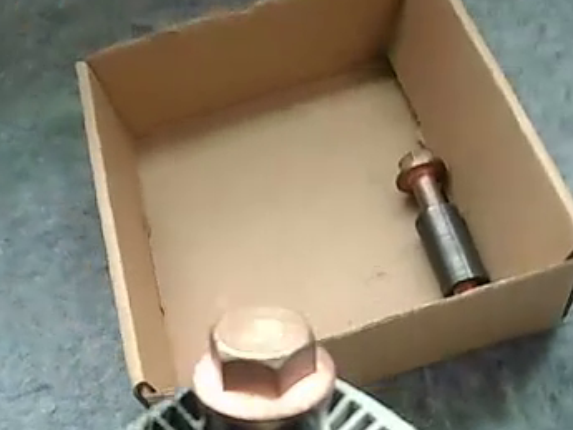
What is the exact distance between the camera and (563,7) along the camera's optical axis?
362mm

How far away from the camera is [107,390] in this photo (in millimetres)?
290

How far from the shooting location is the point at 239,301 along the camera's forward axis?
30.0 centimetres

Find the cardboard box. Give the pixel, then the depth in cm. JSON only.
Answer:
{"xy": [464, 321], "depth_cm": 24.9}

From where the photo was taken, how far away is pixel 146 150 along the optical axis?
35.0cm

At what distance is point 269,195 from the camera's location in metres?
0.33

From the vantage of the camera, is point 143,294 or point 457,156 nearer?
point 143,294

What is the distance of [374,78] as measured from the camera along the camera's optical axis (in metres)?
0.35

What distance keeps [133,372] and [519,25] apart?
24.4cm

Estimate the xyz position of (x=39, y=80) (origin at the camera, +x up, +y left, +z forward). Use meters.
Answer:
(0.069, 0.127, 0.393)

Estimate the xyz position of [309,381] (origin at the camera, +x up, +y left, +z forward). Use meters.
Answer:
(-0.026, -0.004, 0.114)

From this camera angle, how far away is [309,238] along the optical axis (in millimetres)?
312

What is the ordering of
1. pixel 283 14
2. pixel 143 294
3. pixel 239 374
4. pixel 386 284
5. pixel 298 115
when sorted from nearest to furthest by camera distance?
pixel 239 374
pixel 143 294
pixel 386 284
pixel 283 14
pixel 298 115

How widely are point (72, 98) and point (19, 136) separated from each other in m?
0.03

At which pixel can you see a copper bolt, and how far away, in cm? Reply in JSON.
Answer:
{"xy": [266, 361], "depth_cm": 10.9}

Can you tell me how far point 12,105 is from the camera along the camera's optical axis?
38.6 centimetres

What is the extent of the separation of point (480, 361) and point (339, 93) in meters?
0.14

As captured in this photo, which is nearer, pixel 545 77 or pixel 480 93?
pixel 480 93

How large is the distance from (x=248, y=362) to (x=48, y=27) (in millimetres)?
349
